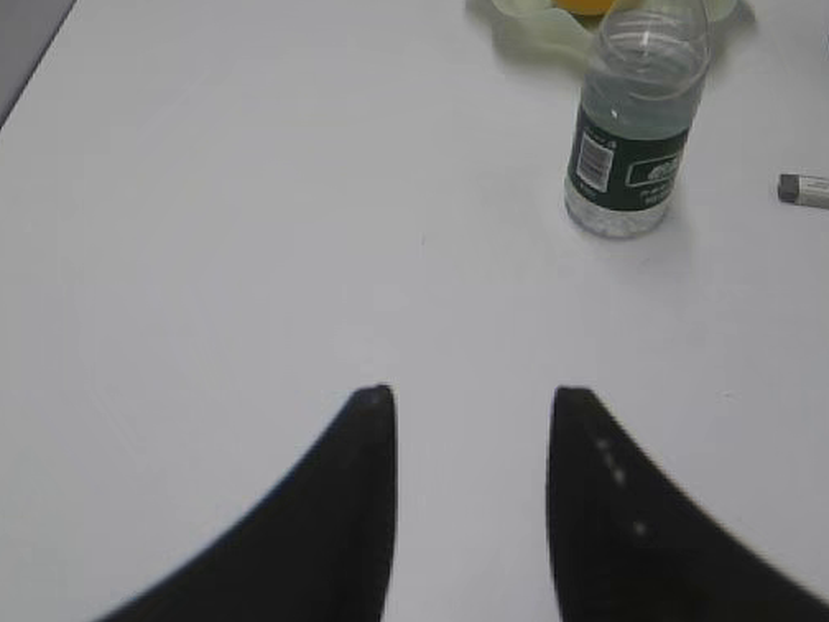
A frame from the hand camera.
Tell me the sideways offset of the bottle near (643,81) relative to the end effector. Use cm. right by 8.5 centimeters
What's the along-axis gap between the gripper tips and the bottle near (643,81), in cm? around 27.9 centimeters
